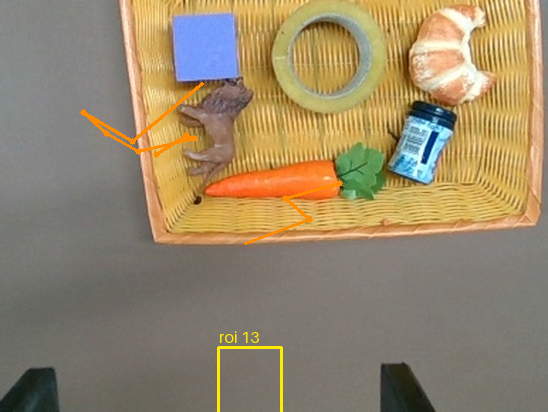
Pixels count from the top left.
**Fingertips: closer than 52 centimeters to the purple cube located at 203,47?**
Yes.

